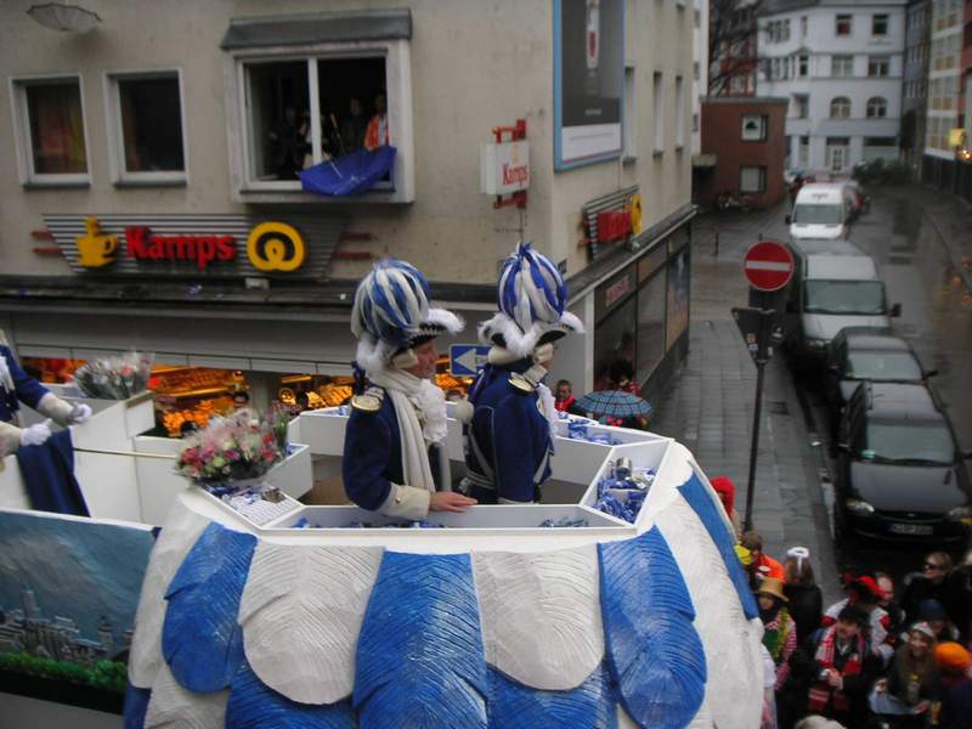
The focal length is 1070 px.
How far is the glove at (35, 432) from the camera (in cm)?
460.0
